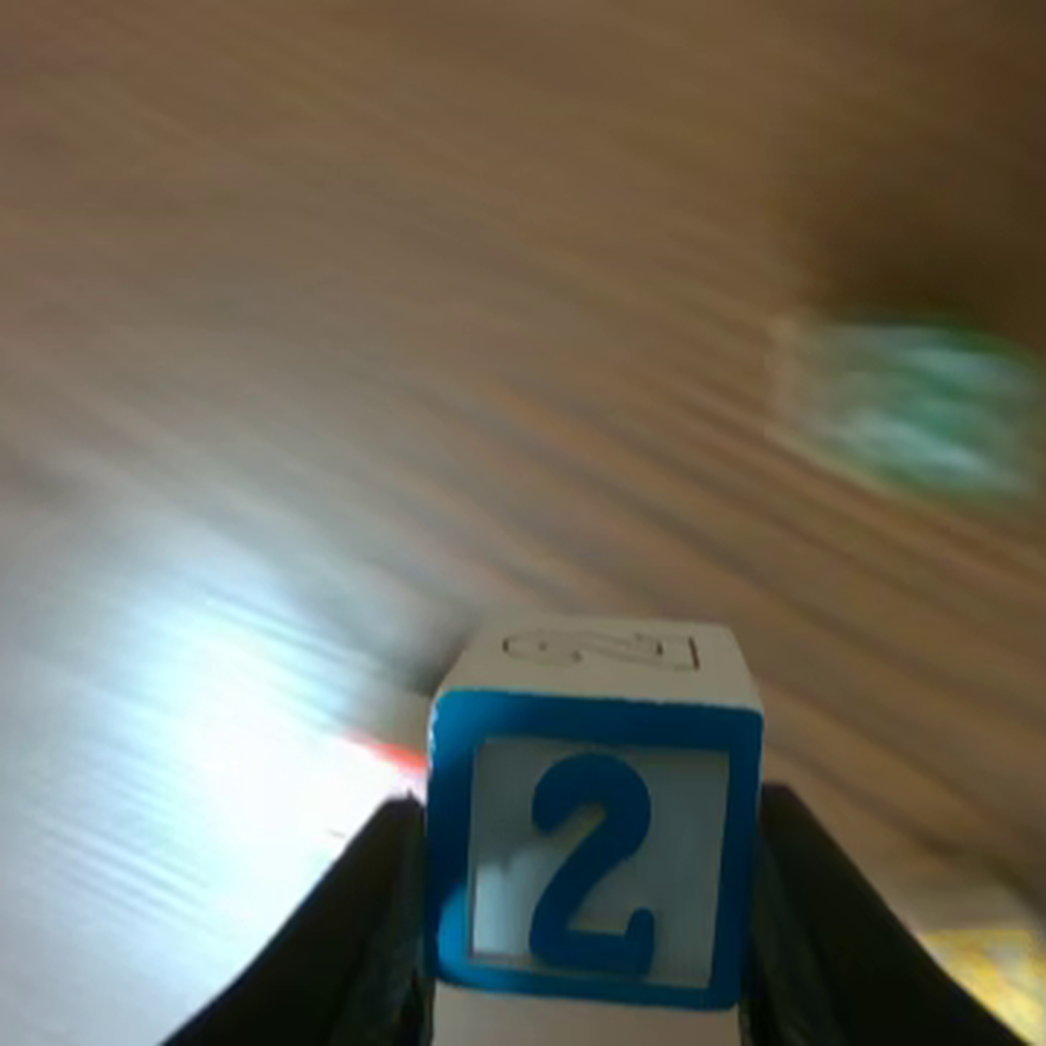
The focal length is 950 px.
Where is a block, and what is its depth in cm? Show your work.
Location: (594, 713)
Edges: (428, 796), (753, 820)
Size in pixels = sqrt((753 - 428)^2 + (820 - 796)^2) = 326 px
Physical size: about 2.9 cm
Depth = focal length * physical size / size in pixels = 950 * 2.9 / 326 = 8.5 cm
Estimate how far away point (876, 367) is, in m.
0.215
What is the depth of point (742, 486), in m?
0.221
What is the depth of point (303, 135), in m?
0.212
